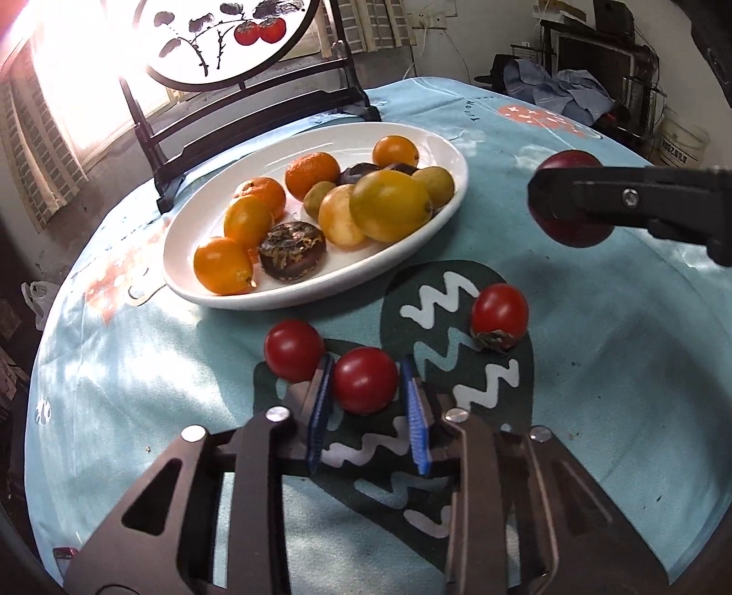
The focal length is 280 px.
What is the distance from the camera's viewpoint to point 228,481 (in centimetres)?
10.1

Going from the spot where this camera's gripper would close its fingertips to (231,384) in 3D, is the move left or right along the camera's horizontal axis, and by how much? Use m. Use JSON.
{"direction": "left", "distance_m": 0.073}

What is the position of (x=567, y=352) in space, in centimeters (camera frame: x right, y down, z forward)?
(10.3, 3.2, 11.5)

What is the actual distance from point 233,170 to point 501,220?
27.3 cm

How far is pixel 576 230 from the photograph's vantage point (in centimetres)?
7.8

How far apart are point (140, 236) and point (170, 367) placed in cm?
23.8

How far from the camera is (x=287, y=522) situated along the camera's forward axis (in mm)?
87

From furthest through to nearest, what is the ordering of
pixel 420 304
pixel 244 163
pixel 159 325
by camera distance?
pixel 244 163
pixel 159 325
pixel 420 304

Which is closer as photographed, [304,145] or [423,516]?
[423,516]

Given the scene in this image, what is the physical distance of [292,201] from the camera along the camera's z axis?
9.27 inches

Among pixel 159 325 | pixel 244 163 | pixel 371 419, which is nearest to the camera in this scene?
pixel 371 419

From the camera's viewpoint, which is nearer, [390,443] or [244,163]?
[390,443]

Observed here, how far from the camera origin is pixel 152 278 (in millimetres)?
210

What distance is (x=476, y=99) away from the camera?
368 mm

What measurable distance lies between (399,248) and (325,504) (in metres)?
0.119

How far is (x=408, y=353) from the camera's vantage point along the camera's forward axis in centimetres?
13.4

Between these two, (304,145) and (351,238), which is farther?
(304,145)

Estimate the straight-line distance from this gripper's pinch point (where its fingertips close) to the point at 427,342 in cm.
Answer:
3.2

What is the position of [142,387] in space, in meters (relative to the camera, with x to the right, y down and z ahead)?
(-0.150, 0.065, 0.136)

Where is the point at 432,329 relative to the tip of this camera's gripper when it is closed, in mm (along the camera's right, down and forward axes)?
(34, -15, 8)

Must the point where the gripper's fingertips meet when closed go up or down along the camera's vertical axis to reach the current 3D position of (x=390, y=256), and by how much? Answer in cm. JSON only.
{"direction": "up", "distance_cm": 5.0}

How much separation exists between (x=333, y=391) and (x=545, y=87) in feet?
3.942

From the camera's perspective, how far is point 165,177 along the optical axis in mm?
329

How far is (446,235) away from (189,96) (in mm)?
1035

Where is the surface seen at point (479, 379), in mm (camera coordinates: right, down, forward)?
(53, 41, 119)

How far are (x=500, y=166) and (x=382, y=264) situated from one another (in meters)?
0.187

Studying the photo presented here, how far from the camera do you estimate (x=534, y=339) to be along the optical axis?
4.90 inches
